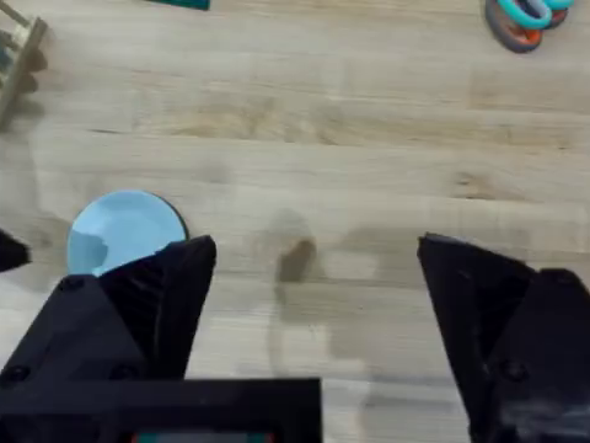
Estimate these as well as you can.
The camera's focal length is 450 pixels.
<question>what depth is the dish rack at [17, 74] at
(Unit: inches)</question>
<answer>It's about 18 in away.</answer>
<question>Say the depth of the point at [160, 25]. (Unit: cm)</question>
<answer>I'd say 47 cm.</answer>
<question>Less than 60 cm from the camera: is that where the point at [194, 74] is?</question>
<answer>yes</answer>
